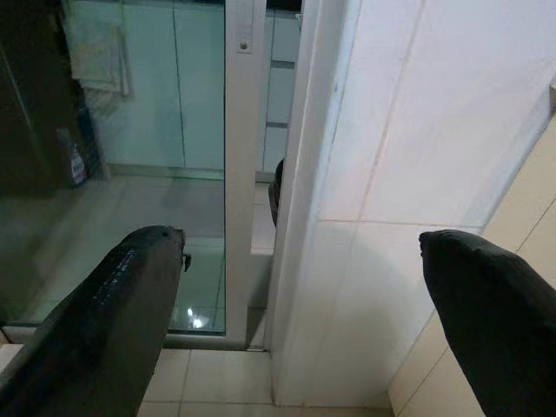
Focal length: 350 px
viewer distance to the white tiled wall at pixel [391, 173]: 46 cm
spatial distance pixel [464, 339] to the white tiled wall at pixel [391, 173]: 40 cm
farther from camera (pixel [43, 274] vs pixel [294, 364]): pixel [43, 274]
